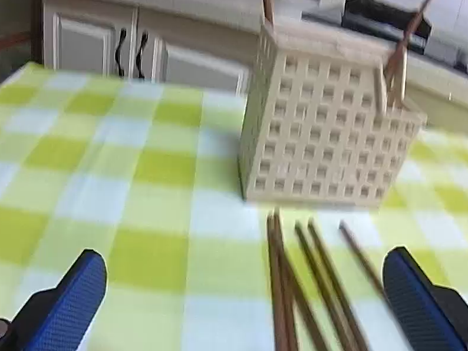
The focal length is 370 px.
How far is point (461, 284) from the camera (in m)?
0.271
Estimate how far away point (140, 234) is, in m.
0.265
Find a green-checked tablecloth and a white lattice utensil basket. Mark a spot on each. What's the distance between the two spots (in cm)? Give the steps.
Green-checked tablecloth: pixel (40, 192), depth ≈ 27.6 cm
White lattice utensil basket: pixel (323, 121), depth ≈ 28.0 cm
Difference in the image plane ≈ 24.4 cm
Depth difference = 28.0 − 27.6 = 0.4 cm
Distance = √(difference in the image plane² + depth difference²) = √(24.4² + 0.4²) = 24.4 cm
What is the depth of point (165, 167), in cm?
34.3
